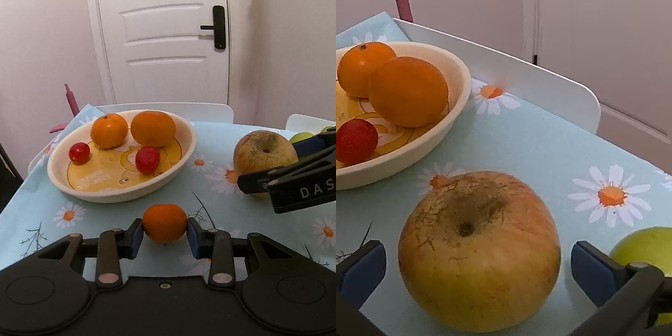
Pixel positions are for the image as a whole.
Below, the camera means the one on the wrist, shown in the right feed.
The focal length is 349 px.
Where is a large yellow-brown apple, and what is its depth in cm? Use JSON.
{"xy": [478, 250], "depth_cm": 11.6}
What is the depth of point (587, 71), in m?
1.225
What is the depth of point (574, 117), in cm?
26.8
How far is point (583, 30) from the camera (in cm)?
114.0
